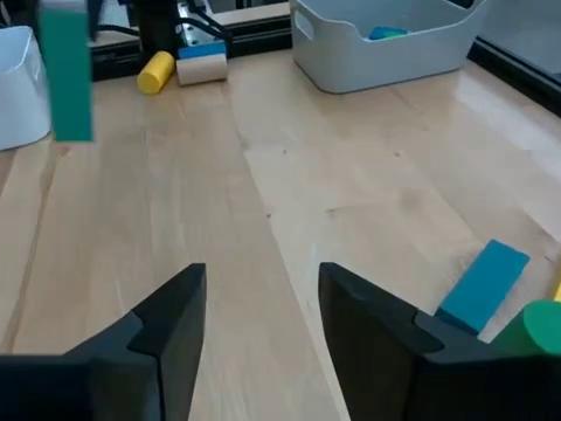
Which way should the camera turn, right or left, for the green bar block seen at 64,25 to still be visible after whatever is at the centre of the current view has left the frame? left
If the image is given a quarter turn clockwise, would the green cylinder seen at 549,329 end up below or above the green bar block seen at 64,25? below
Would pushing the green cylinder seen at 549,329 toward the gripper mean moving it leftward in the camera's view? yes
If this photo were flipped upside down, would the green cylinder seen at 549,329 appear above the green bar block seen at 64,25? yes
